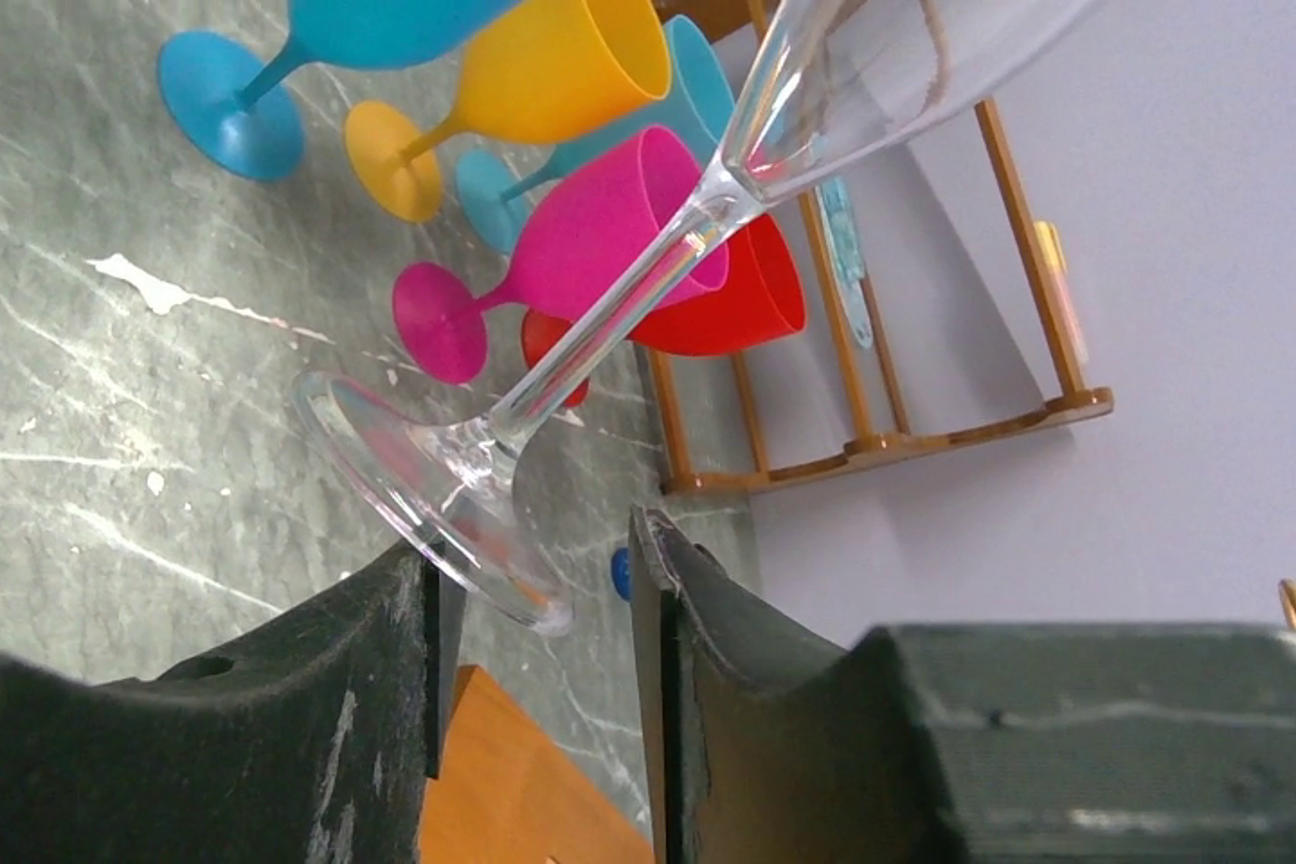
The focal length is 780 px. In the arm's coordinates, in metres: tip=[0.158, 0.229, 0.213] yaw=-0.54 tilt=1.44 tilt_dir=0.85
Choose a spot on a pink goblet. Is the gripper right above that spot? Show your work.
Pink goblet: pixel (594, 224)
Going straight down, the gripper lands at: (63, 650)
Offset right in the image ≈ 0.112 m
Offset up in the image ≈ 0.192 m
Image right, in the arm's axes = (cos(yaw), sin(yaw)) = (cos(-0.54), sin(-0.54)) = (0.858, -0.514)
Image up, in the arm's axes = (-sin(yaw), cos(yaw)) = (0.514, 0.858)
Move = offset right × image right + offset up × image up = 0.112 × (0.858, -0.514) + 0.192 × (0.514, 0.858) = (0.195, 0.107) m
Target = tip + move = (0.158, 0.229) + (0.195, 0.107) = (0.353, 0.336) m
Length of the move = √(0.195² + 0.107²) = 0.222 m
Lined up (within 0.02 m)? 0.222 ≥ 0.02, so no
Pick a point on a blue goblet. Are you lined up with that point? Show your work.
Blue goblet: pixel (488, 215)
Going straight down, the gripper lands at: (63, 650)
Offset right in the image ≈ 0.175 m
Offset up in the image ≈ 0.313 m
Image right, in the arm's axes = (cos(yaw), sin(yaw)) = (cos(-0.54), sin(-0.54)) = (0.858, -0.514)
Image up, in the arm's axes = (-sin(yaw), cos(yaw)) = (0.514, 0.858)
Move = offset right × image right + offset up × image up = 0.175 × (0.858, -0.514) + 0.313 × (0.514, 0.858) = (0.311, 0.179) m
Target = tip + move = (0.158, 0.229) + (0.311, 0.179) = (0.469, 0.408) m
Length of the move = √(0.311² + 0.179²) = 0.359 m
Lined up (within 0.02 m)? 0.359 ≥ 0.02, so no
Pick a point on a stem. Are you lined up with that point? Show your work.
Stem: pixel (292, 58)
Going straight down, the gripper lands at: (63, 650)
Offset right in the image ≈ -0.002 m
Offset up in the image ≈ 0.246 m
Image right, in the arm's axes = (cos(yaw), sin(yaw)) = (cos(-0.54), sin(-0.54)) = (0.858, -0.514)
Image up, in the arm's axes = (-sin(yaw), cos(yaw)) = (0.514, 0.858)
Move = offset right × image right + offset up × image up = -0.002 × (0.858, -0.514) + 0.246 × (0.514, 0.858) = (0.125, 0.212) m
Target = tip + move = (0.158, 0.229) + (0.125, 0.212) = (0.283, 0.441) m
Length of the move = √(0.125² + 0.212²) = 0.246 m
Lined up (within 0.02 m)? 0.246 ≥ 0.02, so no
